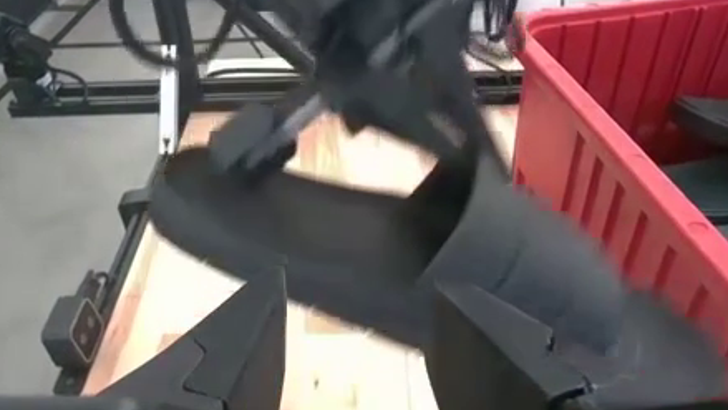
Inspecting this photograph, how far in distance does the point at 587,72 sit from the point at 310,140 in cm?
34.2

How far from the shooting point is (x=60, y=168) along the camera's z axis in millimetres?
2056

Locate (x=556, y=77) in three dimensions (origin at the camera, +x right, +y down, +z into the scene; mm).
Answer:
(150, -101, 441)

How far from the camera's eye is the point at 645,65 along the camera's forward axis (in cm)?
57.7

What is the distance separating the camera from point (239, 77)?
830 millimetres

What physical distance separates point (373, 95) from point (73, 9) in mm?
3867

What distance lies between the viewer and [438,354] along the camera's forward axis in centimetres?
9.5

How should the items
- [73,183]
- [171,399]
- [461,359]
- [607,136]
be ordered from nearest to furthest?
1. [171,399]
2. [461,359]
3. [607,136]
4. [73,183]

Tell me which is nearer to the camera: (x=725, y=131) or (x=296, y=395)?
(x=296, y=395)

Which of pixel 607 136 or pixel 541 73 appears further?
pixel 541 73

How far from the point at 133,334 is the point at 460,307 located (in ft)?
1.520

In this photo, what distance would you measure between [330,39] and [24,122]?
2.646m

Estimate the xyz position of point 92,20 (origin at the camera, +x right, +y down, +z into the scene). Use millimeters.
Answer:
(-1760, -1194, 3262)

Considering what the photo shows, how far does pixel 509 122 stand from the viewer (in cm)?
77.2

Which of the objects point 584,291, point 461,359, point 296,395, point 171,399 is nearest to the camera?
point 171,399

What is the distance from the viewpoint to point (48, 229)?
5.796 ft

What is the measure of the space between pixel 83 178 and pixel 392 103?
2088 mm

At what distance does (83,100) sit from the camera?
0.776 meters

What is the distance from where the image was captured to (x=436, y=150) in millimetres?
245

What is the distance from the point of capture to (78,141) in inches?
86.57

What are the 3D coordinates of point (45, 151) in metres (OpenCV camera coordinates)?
(-1.358, -0.226, 2.139)

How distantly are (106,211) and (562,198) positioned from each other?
176.0cm

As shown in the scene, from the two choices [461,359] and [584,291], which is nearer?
[461,359]
